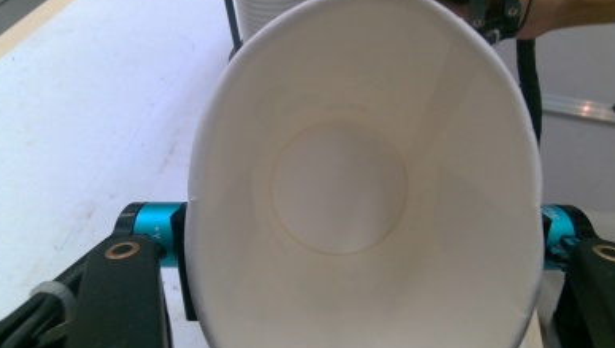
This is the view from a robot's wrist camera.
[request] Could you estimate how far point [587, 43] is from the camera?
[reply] 133 cm, roughly.
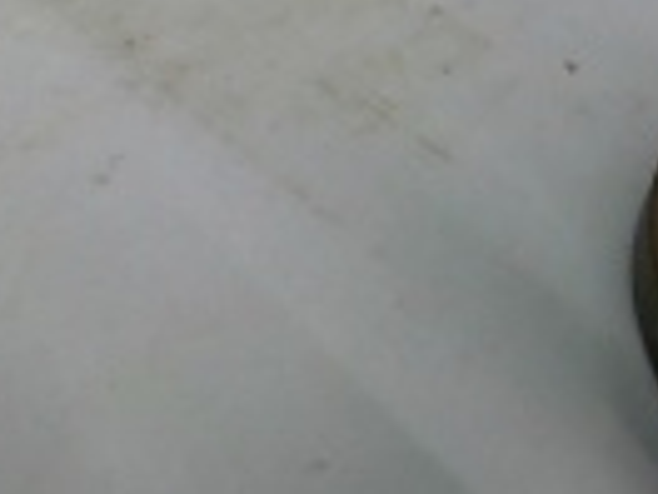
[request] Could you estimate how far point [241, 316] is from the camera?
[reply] 15 cm, roughly.
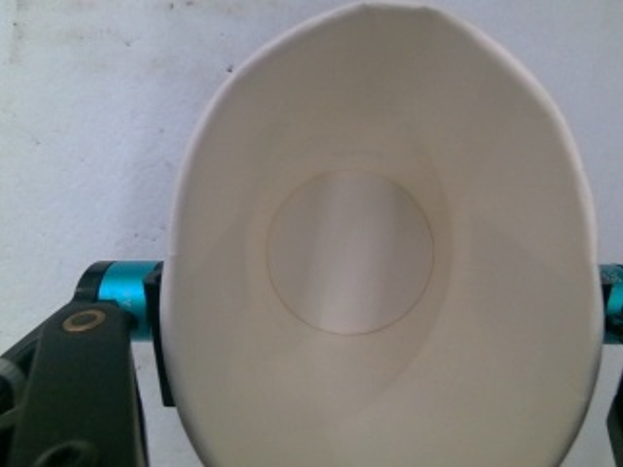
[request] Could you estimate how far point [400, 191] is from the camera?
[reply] 12 cm, roughly.
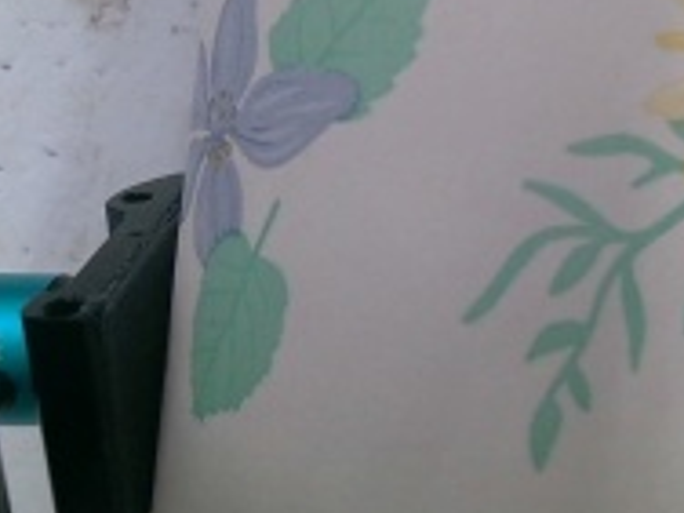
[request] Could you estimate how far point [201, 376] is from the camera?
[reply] 8 cm, roughly.
